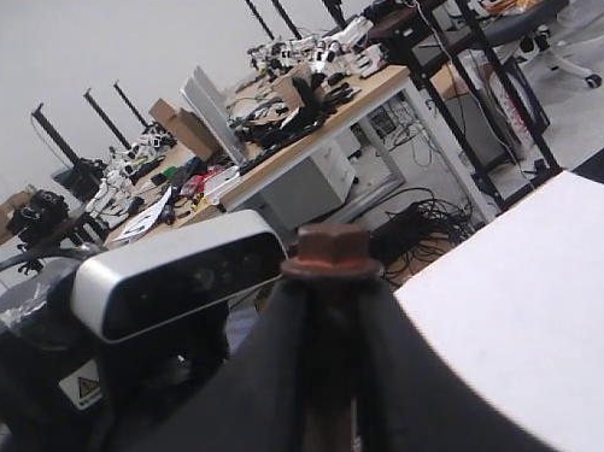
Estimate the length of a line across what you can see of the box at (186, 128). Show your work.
Physical size: about 28.1 cm
Opposite edges: (158, 101), (213, 154)
Size in pixels = sqrt((213 - 158)^2 + (154 - 101)^2) = 76 px
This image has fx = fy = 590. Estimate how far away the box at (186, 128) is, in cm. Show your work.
Depth = focal length * physical size / size in pixels = 590 * 28.1 / 76 = 218.1 cm
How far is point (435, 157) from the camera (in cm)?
312.8
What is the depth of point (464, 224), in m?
2.143
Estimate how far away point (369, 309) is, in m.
0.101
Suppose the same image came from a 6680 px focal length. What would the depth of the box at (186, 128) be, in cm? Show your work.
Depth = focal length * physical size / size in pixels = 6680 * 28.1 / 76 = 2469.8 cm
